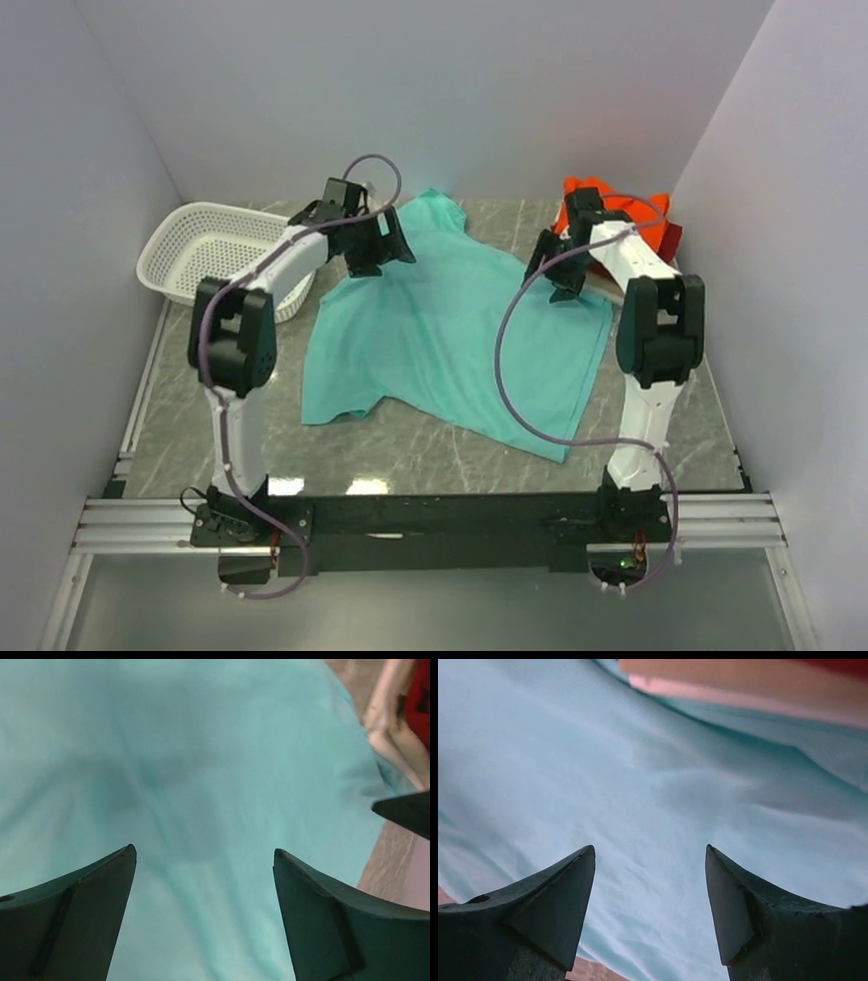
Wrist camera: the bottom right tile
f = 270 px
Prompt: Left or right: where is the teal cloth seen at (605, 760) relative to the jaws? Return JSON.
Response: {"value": "left"}

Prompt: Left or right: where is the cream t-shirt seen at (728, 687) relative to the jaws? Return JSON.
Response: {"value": "right"}

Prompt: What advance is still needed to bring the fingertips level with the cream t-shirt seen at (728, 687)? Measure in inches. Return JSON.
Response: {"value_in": 1}

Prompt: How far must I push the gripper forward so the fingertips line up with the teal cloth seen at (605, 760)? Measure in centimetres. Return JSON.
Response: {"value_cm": 7}

